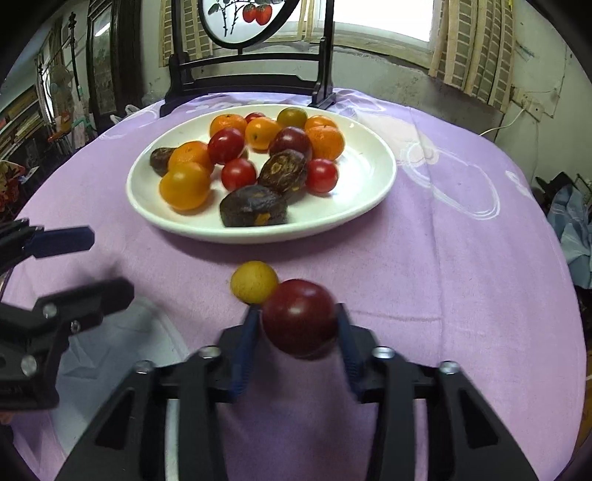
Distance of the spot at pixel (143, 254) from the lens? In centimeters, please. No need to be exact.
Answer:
15 cm.
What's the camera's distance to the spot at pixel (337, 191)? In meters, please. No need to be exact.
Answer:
0.19 m.
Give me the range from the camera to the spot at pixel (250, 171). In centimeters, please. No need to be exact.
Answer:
16 cm.
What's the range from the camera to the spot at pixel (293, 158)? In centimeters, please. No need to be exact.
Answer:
16 cm.
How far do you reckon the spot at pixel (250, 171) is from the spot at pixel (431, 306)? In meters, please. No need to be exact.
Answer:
0.16 m.
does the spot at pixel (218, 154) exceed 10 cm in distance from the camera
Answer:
Yes.
